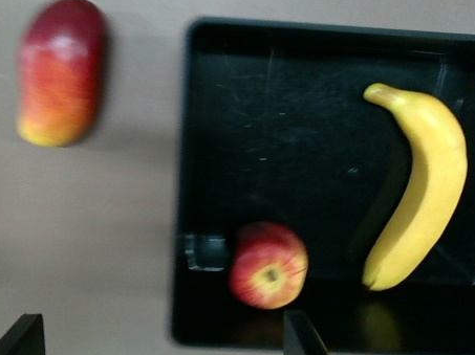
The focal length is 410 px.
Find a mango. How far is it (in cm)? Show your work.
Position in the image: (61, 71)
Edge pixels: (19, 71), (103, 71)
Span in pixels = 103 - 19 = 84 px
Physical span ~ 6.2 cm
Distance from the camera = focal length * physical span / span in pixels = 410 * 6.2 / 84 = 30.3 cm
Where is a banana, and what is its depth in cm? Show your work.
Position in the image: (426, 185)
Edge pixels: (414, 270), (415, 91)
Span in pixels = sqrt((415 - 414)**2 + (270 - 91)**2) = 179 px
Physical span ~ 16.2 cm
Distance from the camera = focal length * physical span / span in pixels = 410 * 16.2 / 179 = 37.1 cm
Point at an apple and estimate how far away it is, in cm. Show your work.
Position in the image: (268, 265)
Edge pixels: (260, 308), (278, 225)
Span in pixels = sqrt((278 - 260)**2 + (308 - 225)**2) = 85 px
Physical span ~ 7.3 cm
Distance from the camera = focal length * physical span / span in pixels = 410 * 7.3 / 85 = 35.2 cm
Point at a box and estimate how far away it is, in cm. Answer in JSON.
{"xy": [181, 175], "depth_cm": 28.5}
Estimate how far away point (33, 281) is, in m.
0.408
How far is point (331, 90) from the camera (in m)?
0.355
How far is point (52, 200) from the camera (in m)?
0.383
